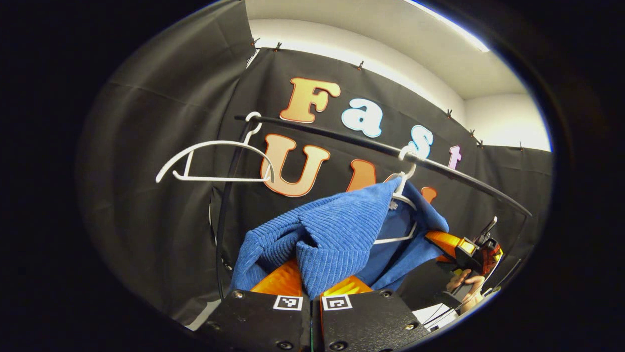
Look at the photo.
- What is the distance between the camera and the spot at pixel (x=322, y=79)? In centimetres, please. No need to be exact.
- 75cm
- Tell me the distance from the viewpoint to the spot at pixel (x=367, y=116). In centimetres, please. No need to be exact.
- 79cm
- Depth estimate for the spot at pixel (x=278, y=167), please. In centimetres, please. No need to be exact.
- 76cm
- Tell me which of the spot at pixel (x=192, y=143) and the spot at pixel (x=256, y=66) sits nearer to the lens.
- the spot at pixel (x=192, y=143)
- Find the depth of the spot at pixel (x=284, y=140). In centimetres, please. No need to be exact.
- 74cm
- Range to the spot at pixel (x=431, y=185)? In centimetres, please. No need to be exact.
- 79cm
